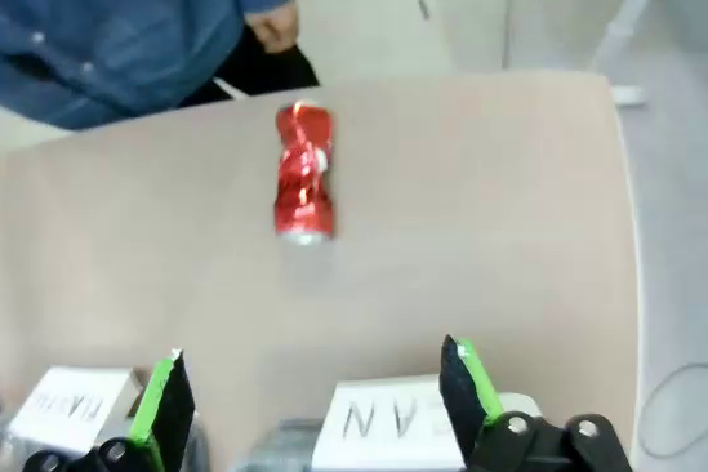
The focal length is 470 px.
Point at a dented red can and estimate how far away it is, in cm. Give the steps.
Location: (304, 190)
Edge pixels: (277, 172), (326, 171)
Apparent size = sqrt((326 - 277)^2 + (172 - 171)^2) = 49 px
Actual size ≈ 4.5 cm
Depth = focal length * actual size / apparent size = 470 * 4.5 / 49 = 43.2 cm
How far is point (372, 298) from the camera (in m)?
0.432
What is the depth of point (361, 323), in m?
0.432
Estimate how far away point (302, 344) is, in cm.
44.5
